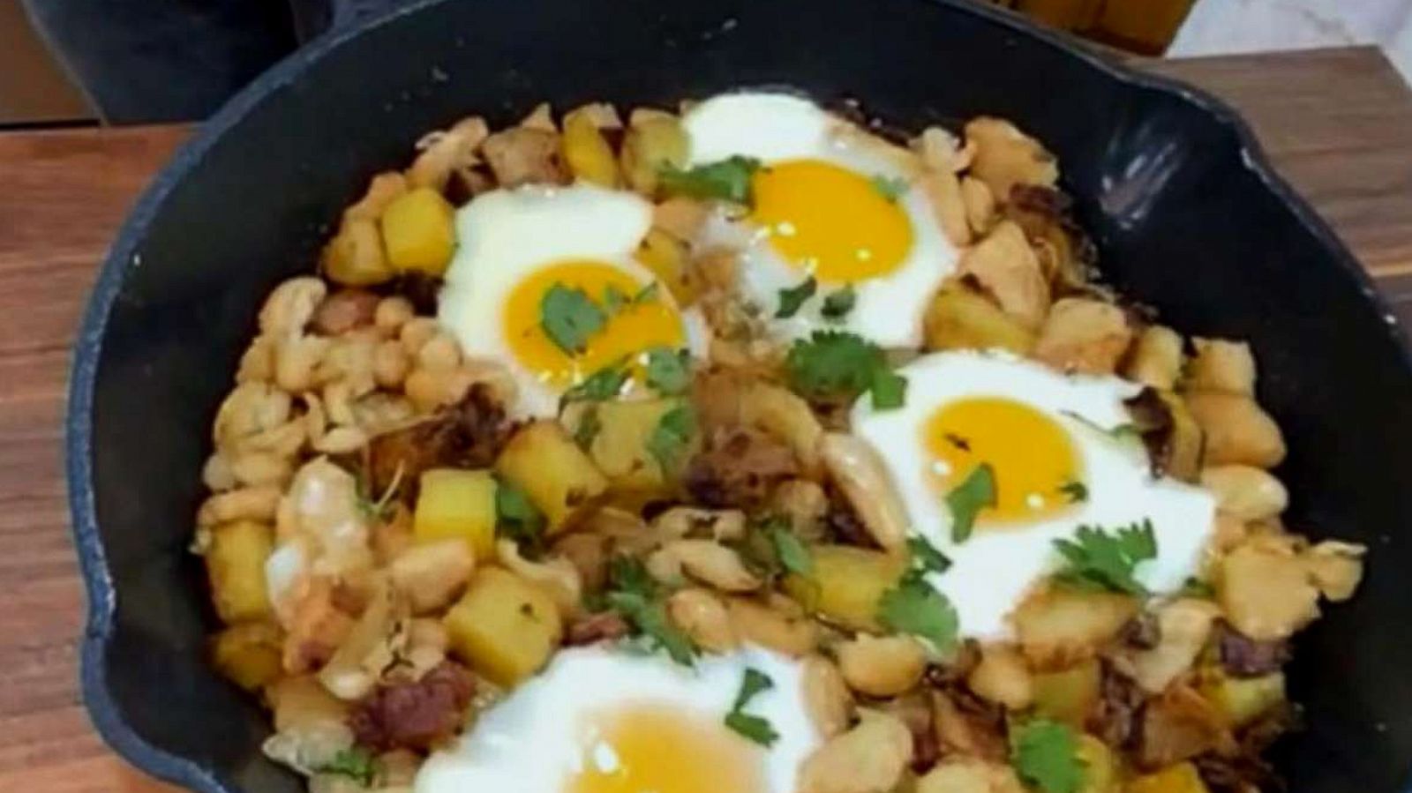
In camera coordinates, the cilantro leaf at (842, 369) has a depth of 29.9 in.
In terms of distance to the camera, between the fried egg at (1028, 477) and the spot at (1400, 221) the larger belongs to the spot at (1400, 221).
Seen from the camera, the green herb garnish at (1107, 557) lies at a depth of 29.0 in.
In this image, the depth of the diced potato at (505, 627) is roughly 27.2 in.
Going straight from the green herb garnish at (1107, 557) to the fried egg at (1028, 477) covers 1.0 in.
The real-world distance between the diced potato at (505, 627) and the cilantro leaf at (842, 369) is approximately 4.4 in.
